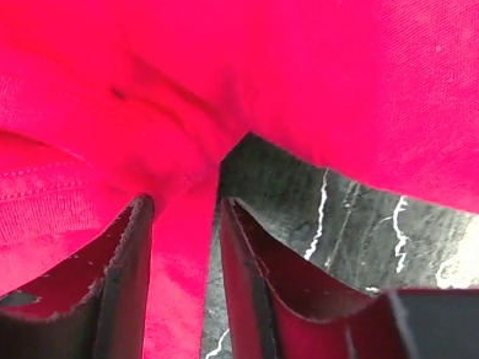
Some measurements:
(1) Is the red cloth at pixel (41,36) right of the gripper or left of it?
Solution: Left
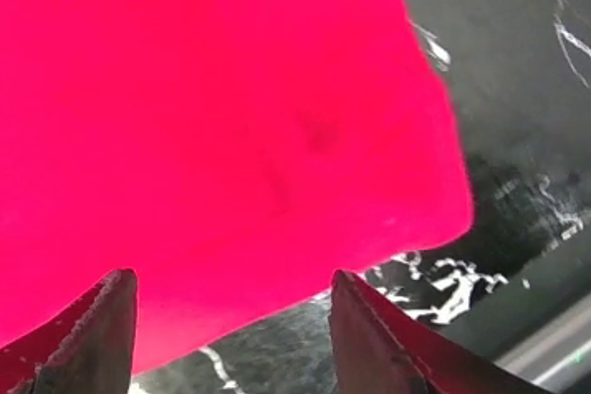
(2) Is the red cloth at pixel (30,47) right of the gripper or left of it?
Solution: Left
